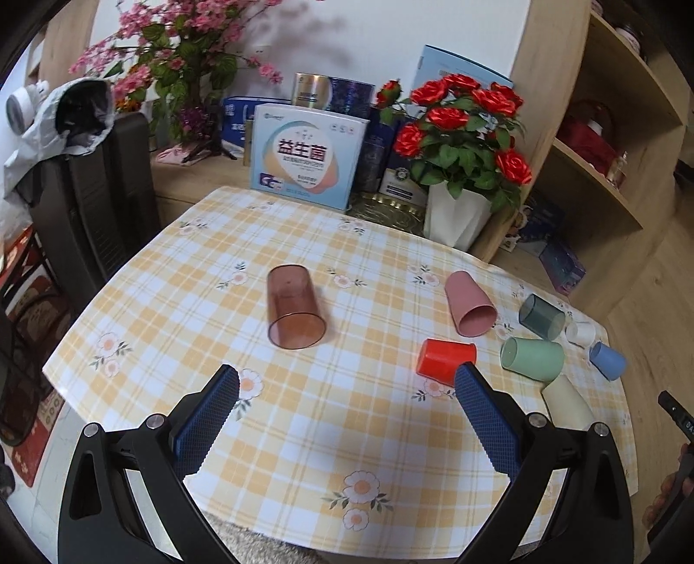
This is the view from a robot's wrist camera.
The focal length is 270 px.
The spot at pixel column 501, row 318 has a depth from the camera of 46 centimeters.
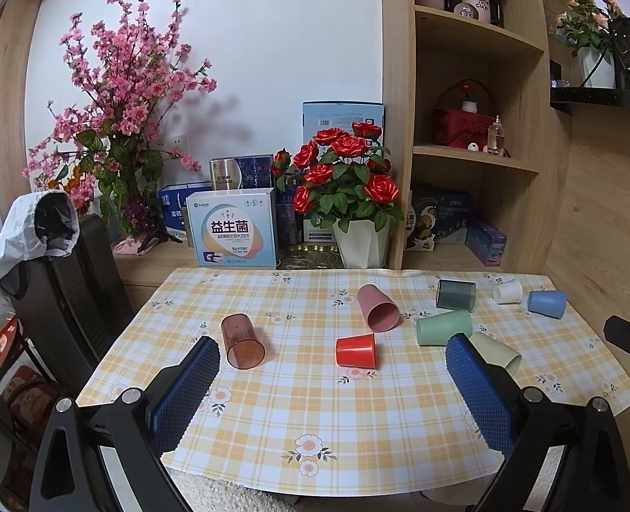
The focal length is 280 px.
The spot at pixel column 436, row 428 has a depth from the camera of 34 centimeters.
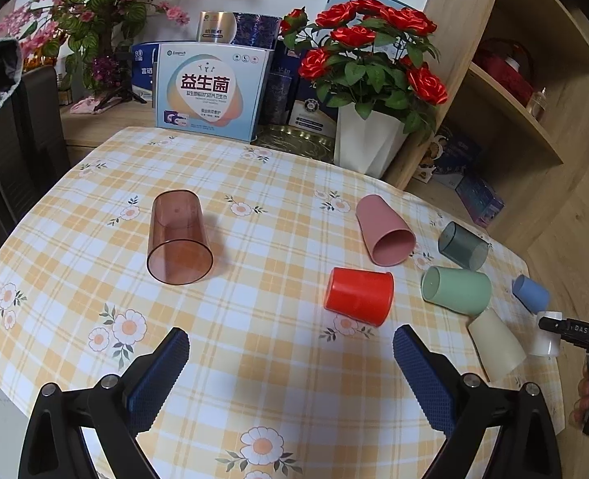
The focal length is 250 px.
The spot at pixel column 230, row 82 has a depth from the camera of 48 centimeters.
